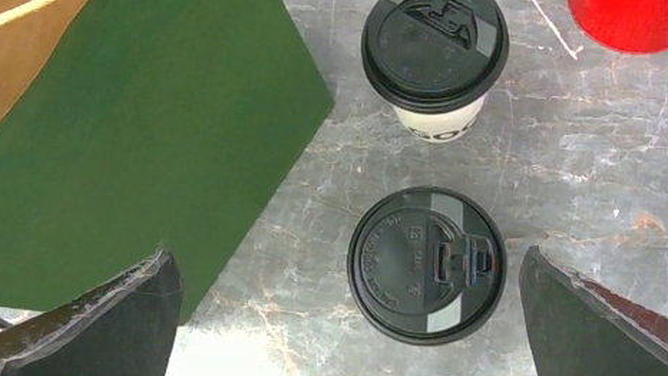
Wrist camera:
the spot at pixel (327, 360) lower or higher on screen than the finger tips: lower
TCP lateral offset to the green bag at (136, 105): left by 10.2 centimeters
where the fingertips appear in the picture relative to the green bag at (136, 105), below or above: below
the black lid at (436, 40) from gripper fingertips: 25.1 centimeters
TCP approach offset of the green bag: 13.7 centimeters
